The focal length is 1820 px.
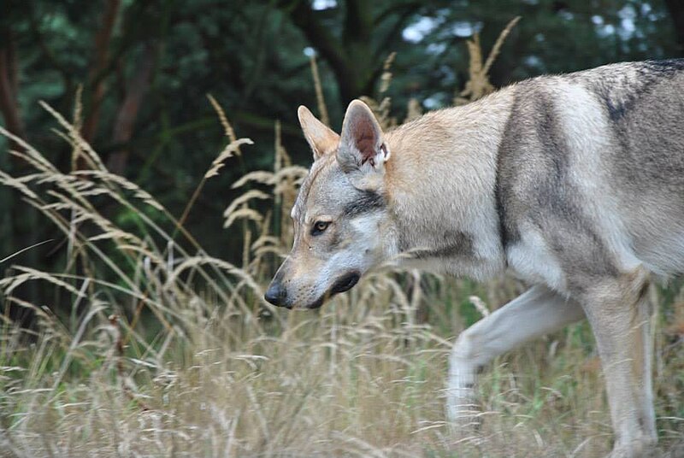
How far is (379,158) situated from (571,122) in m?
1.05

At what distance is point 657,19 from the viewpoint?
49.6 feet

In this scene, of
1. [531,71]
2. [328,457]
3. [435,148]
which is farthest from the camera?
[531,71]

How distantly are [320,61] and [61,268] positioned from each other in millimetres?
3464

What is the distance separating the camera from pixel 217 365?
8.48 m

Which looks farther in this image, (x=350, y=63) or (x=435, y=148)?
(x=350, y=63)

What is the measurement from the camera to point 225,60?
60.6ft

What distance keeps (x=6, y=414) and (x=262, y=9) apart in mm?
9512

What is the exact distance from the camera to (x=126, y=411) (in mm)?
8211

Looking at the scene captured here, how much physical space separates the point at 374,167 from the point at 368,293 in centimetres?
279

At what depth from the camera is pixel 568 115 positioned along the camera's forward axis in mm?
8391

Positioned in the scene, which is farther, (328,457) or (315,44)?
(315,44)

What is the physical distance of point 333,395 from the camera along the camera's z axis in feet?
27.6

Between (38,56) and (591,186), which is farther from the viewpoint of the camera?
(38,56)

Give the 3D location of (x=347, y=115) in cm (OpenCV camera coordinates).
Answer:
(3, -53, 857)

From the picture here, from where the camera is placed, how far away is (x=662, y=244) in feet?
27.0

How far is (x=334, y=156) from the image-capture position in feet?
30.0

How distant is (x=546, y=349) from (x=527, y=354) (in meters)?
0.32

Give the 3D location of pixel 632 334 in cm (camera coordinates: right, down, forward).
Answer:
(127, 46, 800)

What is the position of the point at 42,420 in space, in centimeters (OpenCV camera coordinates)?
(-124, 80, 756)

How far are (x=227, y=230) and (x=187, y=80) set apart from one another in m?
1.92

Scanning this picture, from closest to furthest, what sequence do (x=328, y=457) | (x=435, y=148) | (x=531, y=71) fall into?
(x=328, y=457), (x=435, y=148), (x=531, y=71)

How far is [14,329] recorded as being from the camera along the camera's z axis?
10.5 meters
